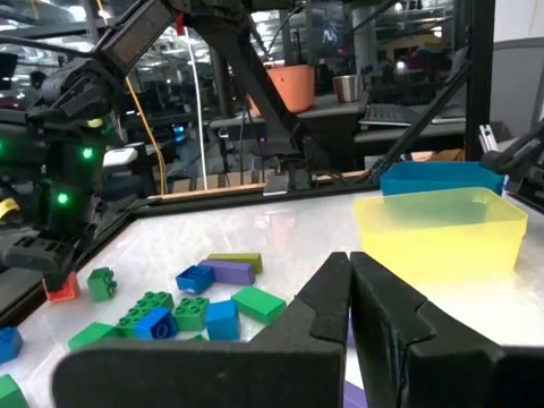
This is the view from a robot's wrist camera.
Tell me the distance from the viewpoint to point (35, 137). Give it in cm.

41 cm

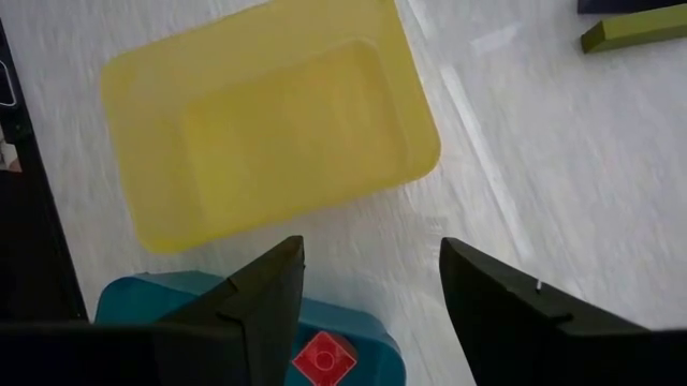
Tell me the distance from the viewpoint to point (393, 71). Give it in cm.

26 cm

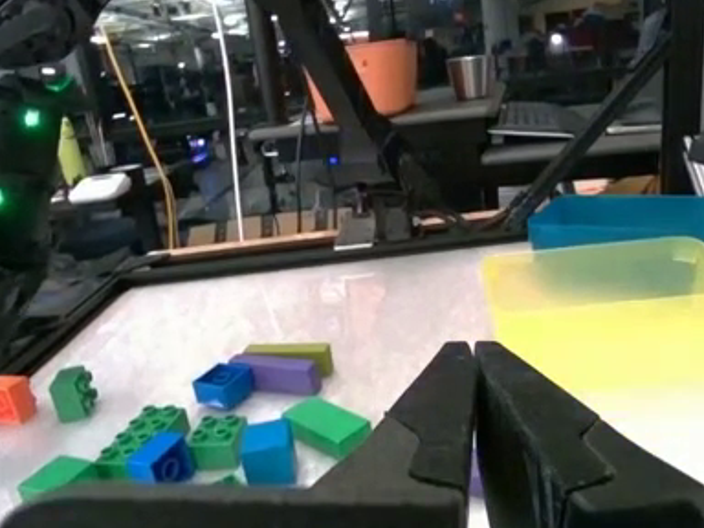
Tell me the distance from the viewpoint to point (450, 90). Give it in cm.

119 cm

